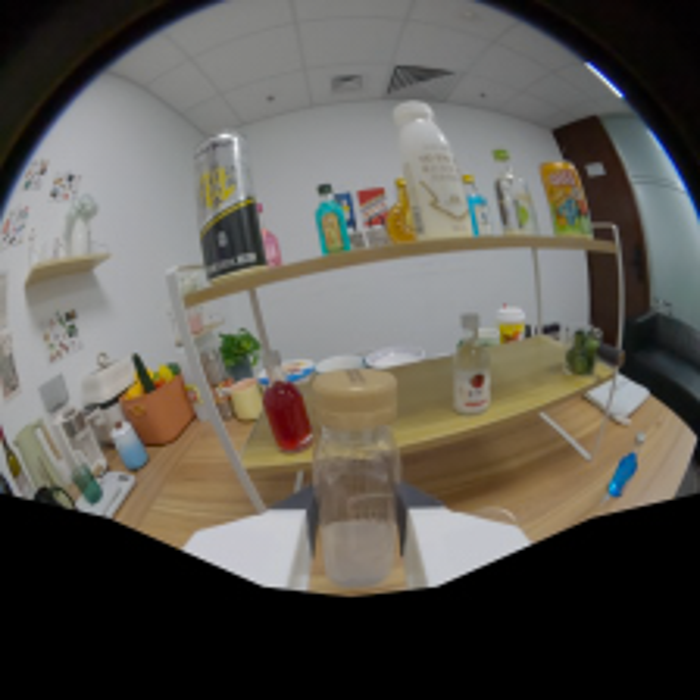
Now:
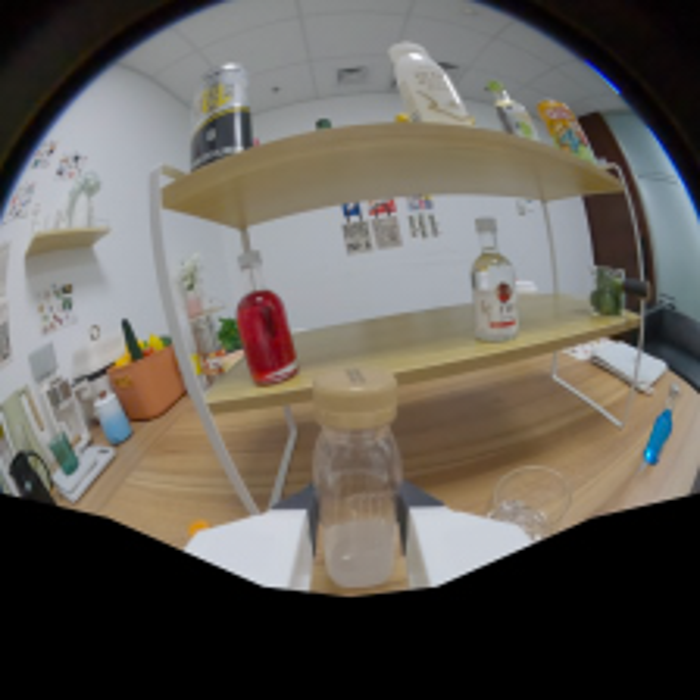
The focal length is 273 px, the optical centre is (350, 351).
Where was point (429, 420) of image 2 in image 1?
[419, 451]
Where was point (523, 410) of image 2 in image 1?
[502, 443]
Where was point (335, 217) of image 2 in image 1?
hidden
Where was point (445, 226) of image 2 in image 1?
hidden
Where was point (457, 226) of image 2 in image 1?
hidden
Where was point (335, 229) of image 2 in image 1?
hidden
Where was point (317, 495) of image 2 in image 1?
on the gripper
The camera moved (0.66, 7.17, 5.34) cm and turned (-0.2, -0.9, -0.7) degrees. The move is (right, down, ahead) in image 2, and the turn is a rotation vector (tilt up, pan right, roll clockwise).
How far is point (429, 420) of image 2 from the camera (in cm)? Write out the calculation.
In image 1: (419, 451)
Lens distortion: too large to triangulate
Depth: about 38.7 cm
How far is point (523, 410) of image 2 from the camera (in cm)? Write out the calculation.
In image 1: (502, 443)
Lens distortion: too large to triangulate
Depth: about 34.6 cm
